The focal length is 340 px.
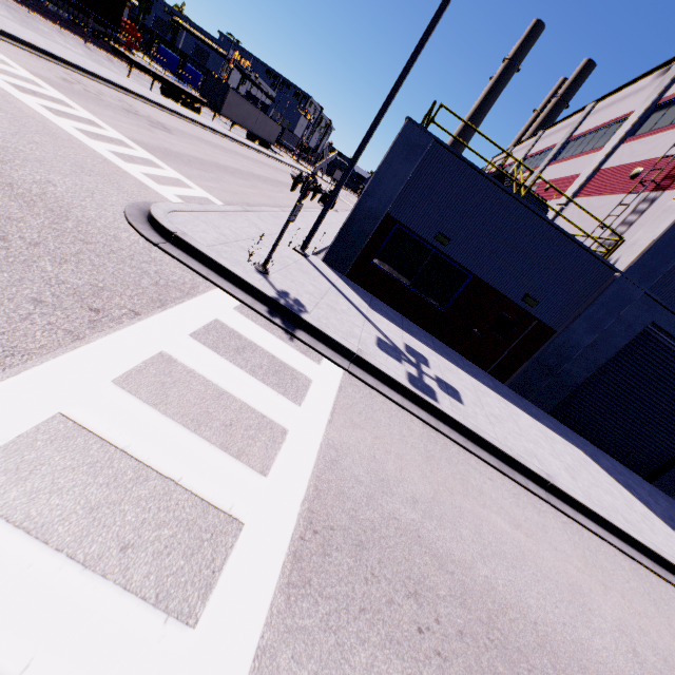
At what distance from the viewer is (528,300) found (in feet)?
36.3

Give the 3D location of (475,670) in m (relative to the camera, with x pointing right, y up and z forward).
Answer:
(1.29, -3.11, 3.16)

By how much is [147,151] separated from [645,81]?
2387 cm

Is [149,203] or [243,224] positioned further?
[243,224]

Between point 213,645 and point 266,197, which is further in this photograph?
point 266,197

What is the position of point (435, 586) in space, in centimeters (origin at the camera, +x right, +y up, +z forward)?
(106, -271, 366)

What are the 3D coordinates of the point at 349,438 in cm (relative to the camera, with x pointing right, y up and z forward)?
(18, -147, 493)

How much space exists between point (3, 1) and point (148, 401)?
30722 millimetres

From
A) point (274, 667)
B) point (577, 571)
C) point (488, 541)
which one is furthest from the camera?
point (577, 571)

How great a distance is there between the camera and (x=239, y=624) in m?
2.43

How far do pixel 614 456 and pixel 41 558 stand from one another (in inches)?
666

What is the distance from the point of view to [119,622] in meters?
2.10

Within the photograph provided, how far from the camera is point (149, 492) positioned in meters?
2.80

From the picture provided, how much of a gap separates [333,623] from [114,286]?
4742mm

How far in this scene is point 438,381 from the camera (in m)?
8.36

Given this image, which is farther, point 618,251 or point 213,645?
point 618,251

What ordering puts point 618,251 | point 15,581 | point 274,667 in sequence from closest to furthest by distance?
point 15,581, point 274,667, point 618,251

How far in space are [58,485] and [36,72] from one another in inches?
622

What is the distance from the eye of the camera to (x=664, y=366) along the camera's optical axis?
1162 cm

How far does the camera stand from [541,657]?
12.2 feet

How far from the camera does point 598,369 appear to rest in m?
12.0

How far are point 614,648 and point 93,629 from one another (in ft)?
20.4

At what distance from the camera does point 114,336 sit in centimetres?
395
